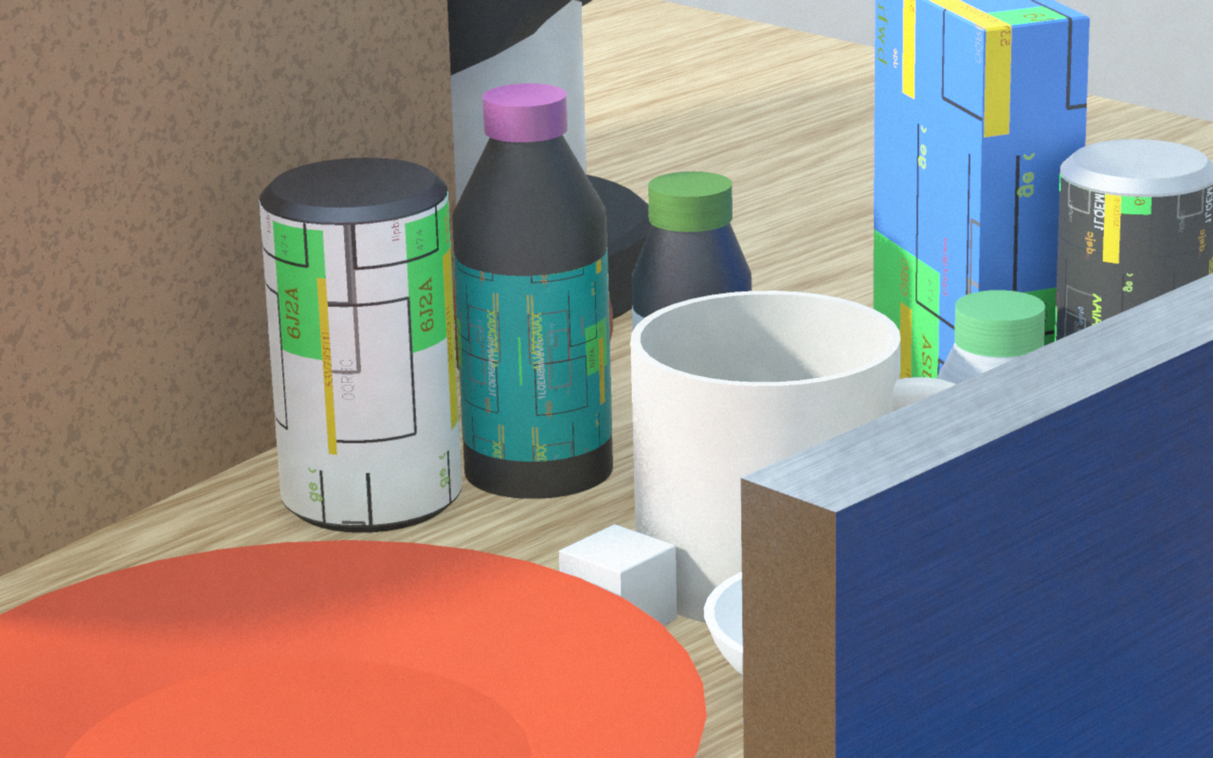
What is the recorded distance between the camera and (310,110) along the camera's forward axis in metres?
1.12

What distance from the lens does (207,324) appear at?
3.596 ft

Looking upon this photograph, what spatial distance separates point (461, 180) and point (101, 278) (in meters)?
0.23

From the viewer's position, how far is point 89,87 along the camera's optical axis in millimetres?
1025

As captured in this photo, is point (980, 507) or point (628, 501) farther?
point (628, 501)

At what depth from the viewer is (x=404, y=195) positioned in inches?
40.55

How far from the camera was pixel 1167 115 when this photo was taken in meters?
1.52

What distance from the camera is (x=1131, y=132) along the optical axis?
149.5 cm

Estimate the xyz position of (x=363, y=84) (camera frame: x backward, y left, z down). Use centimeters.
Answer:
(-113.9, 9.3, -11.2)

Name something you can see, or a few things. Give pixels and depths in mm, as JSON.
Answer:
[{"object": "can", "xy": [362, 343], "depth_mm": 1033}]

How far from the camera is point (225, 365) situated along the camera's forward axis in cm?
110.8

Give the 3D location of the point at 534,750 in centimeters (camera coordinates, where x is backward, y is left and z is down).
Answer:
(-90.1, 2.2, 11.2)

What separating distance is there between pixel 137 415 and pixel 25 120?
0.13m

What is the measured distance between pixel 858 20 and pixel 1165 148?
2.65m

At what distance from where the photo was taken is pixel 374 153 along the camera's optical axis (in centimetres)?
115.3

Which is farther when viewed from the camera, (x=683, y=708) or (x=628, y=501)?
(x=628, y=501)

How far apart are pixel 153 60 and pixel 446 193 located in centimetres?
11.3

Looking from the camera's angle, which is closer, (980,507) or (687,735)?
(980,507)
